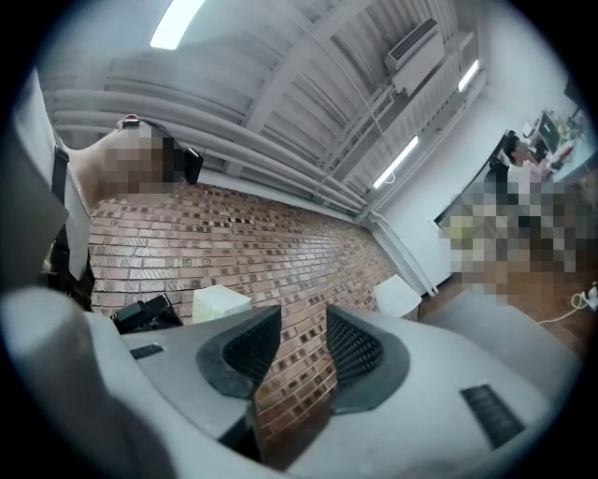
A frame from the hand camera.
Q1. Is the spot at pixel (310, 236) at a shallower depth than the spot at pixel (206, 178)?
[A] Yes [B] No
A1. B

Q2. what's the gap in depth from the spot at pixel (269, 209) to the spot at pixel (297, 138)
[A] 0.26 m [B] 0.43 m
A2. A

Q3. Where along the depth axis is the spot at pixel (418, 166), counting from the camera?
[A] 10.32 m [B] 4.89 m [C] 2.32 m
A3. C

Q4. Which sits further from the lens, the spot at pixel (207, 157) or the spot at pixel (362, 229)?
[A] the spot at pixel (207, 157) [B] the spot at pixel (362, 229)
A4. B

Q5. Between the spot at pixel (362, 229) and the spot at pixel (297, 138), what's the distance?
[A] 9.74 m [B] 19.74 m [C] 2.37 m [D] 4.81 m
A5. C

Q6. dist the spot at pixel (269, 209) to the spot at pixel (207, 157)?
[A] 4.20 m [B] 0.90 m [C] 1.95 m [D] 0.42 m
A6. B

